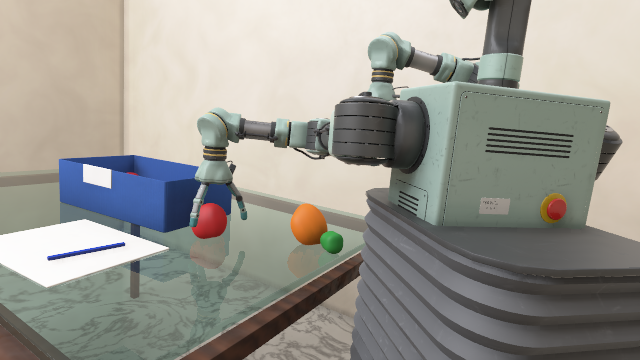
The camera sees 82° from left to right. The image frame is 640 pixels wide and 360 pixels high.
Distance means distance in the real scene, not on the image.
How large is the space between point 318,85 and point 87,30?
1.946m

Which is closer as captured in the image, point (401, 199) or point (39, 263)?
point (401, 199)

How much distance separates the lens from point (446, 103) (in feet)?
1.682

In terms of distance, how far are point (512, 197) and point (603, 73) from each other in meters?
1.252

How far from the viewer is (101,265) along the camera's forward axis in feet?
2.460

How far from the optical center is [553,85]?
149.8cm

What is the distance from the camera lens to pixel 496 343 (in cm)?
42.0

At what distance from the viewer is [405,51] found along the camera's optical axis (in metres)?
0.964

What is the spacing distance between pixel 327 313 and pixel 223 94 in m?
1.544

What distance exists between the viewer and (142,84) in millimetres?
2920

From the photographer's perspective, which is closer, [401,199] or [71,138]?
[401,199]

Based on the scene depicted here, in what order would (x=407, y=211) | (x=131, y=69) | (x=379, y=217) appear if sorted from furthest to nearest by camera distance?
(x=131, y=69) > (x=379, y=217) > (x=407, y=211)

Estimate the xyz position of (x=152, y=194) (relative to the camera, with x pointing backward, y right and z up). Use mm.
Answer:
(-984, -446, -39)

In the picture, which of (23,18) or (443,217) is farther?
(23,18)

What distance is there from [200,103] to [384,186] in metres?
1.467

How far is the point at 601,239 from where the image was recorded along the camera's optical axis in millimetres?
532

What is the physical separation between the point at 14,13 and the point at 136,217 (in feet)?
7.600

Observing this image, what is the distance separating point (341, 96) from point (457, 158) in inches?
61.09

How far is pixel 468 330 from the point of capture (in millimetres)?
435

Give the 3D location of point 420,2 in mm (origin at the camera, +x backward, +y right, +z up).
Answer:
(-1743, 474, 837)

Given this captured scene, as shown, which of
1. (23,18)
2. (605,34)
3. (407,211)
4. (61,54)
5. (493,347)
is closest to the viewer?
(493,347)

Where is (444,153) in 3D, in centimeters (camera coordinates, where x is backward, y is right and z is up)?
(-51.4, 17.3, 3.7)

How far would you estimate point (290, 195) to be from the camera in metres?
2.251
